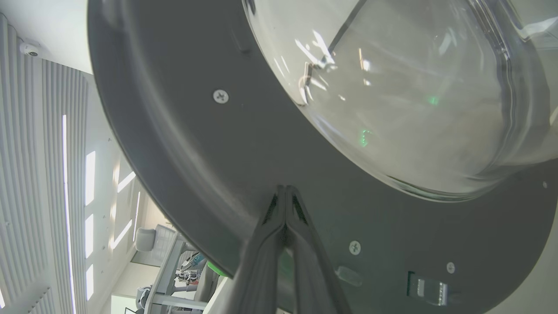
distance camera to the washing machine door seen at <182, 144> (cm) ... 9.8
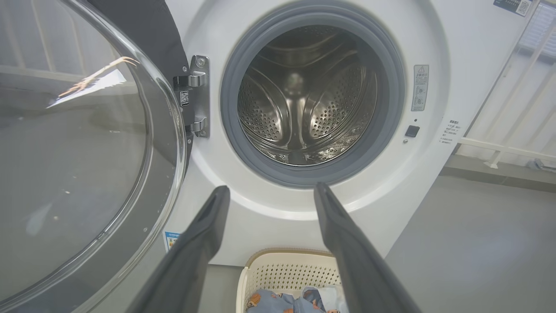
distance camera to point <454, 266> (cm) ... 67.8
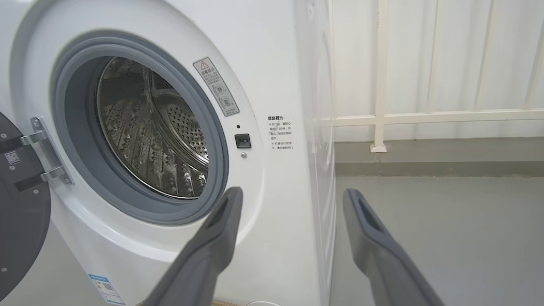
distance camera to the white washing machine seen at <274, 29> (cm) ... 26.9
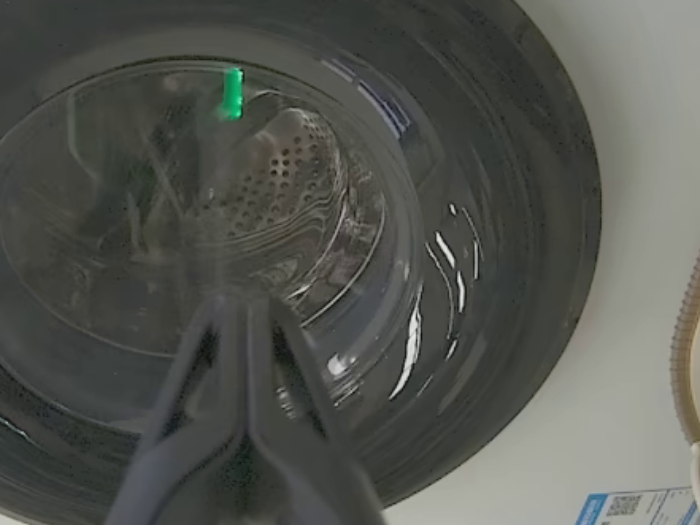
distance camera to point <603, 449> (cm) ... 64.1
